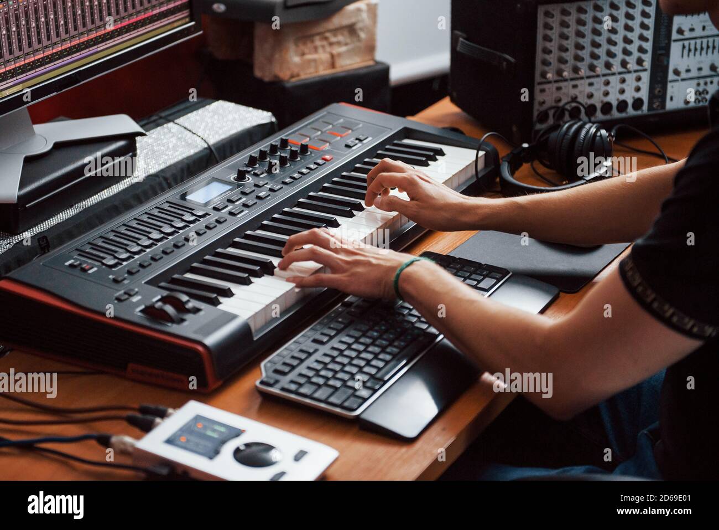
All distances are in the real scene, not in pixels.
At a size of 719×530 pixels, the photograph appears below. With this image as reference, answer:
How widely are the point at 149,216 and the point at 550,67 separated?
2.77ft

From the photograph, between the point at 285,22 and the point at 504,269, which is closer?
the point at 504,269

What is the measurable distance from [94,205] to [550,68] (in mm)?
903

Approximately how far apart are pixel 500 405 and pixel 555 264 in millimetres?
340

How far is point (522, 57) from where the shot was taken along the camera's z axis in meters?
1.56

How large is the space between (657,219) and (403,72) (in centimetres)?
179

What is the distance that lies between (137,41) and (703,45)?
1.13 meters

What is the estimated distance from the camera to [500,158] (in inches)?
61.7

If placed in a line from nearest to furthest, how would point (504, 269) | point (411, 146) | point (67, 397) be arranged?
1. point (67, 397)
2. point (504, 269)
3. point (411, 146)

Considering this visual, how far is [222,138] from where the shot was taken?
1.57 m

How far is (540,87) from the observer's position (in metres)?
1.60

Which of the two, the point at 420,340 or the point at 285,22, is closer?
the point at 420,340

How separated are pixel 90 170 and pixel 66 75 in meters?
0.16

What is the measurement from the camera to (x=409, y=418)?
925 mm

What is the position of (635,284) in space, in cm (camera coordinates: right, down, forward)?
(29, 2, 85)

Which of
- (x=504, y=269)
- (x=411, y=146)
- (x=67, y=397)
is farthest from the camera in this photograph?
(x=411, y=146)

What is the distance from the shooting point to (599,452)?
4.15 ft

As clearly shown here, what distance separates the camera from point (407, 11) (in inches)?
101

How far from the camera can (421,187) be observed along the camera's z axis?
4.26 feet

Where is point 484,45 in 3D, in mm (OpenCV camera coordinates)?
(264, -464, 1688)

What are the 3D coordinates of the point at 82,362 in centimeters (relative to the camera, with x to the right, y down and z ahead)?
(-37, 13, 105)

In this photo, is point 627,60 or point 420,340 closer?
point 420,340

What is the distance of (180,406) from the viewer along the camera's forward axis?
98 centimetres
